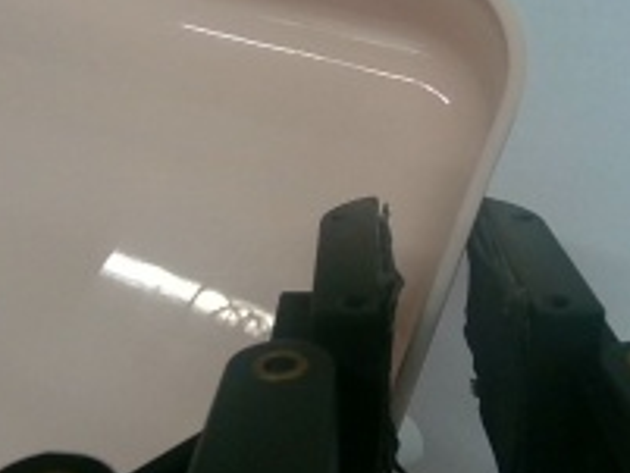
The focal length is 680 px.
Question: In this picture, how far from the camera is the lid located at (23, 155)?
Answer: 18.6 centimetres.

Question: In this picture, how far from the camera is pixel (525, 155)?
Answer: 19.8 centimetres.

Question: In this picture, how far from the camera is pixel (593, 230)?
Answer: 18.7 centimetres.

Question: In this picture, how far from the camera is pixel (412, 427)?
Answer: 19.2 centimetres.

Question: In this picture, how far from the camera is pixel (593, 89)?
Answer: 19.5 centimetres.

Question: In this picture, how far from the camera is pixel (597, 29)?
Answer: 19.9 centimetres.

